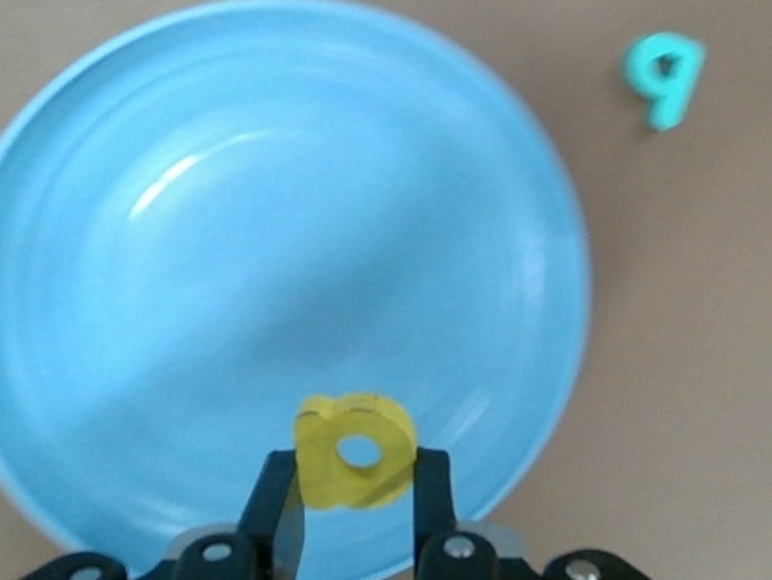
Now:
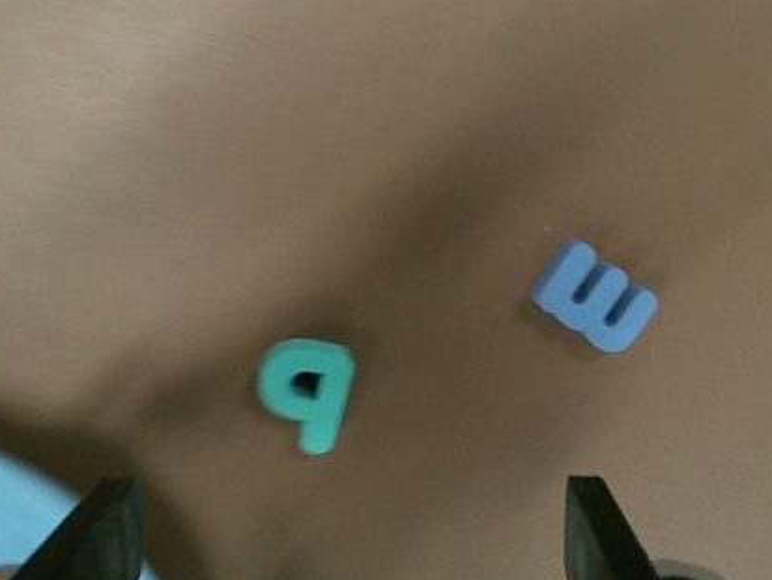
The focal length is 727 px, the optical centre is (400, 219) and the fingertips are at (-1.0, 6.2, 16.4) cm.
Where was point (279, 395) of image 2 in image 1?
[641, 73]
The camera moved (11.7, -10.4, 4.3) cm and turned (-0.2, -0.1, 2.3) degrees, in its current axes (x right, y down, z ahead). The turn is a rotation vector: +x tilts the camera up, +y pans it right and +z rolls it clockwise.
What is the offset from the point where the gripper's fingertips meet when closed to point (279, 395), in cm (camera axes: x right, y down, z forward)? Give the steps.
Same point in image 1: (641, 73)
Lens distortion: small
With the camera's turn undone = (641, 73) rotated by (0.2, 0.1, -2.3) degrees = (636, 61)
Disparity in x = 636 − 279 = 357 px
Pixels from centre = 636 − 400 = 236 px
Depth = (focal length × move right − pixels from centre × move ahead) ÷ disparity = (727 × 11.7 − 236 × 4.3) ÷ 357 = (8505.9 − 1014.8) ÷ 357 = 7491.1 ÷ 357 = 21.0 cm
Right of the camera = (x − centre x) × depth ÷ focal length = (279 − 400) × 21.0 ÷ 727 = -3.5 cm
Down from the camera = (y − centre y) × depth ÷ focal length = (395 − 219) × 21.0 ÷ 727 = 5.1 cm
From the fingertips = (right, down, depth) − fingertips = (-3.5, 5.1, 21.0) − (-1.0, 6.2, 16.4) = (-2.5, -1.1, 4.6) cm
Between the fingers? no
